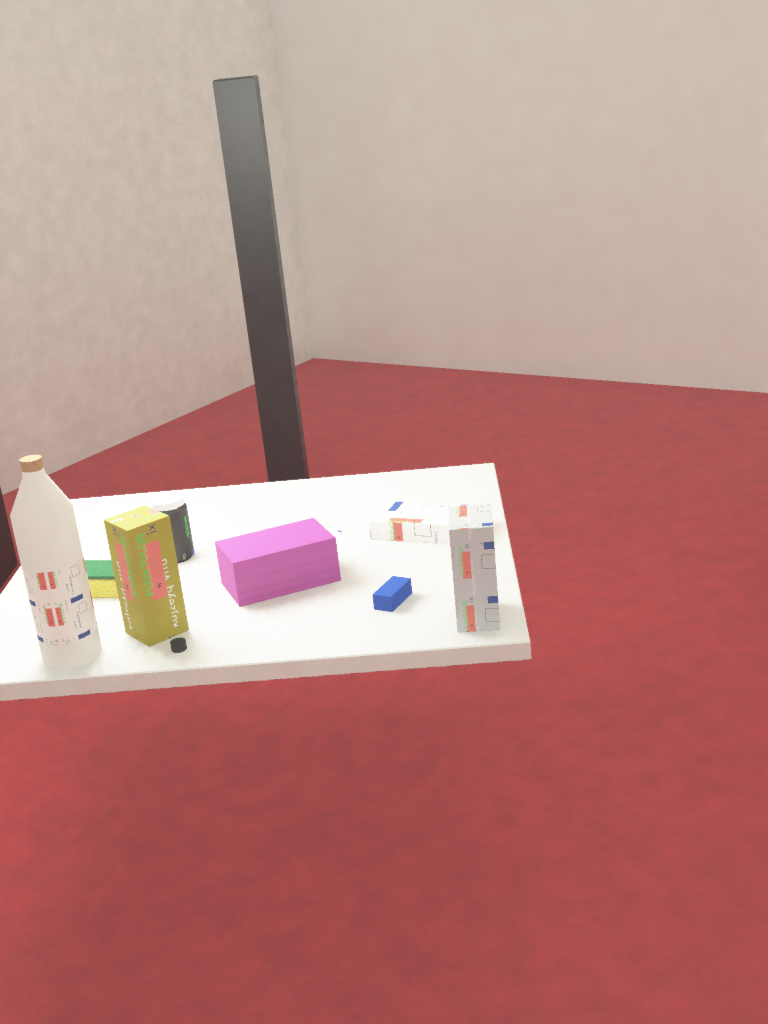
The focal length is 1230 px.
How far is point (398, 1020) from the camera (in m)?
1.925
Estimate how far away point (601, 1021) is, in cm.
188.3
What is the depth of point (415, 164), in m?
5.190
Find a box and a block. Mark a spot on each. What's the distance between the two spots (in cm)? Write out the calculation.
Box: at (277, 561), depth ≈ 193.8 cm
Block: at (392, 593), depth ≈ 187.0 cm
Gap in the image plane ≈ 18.6 cm
Depth gap = 193.8 - 187.0 = 6.8 cm
Total distance = sqrt(gap in the image plane^2 + depth gap^2) = sqrt(18.6^2 + 6.8^2) = 19.8 cm
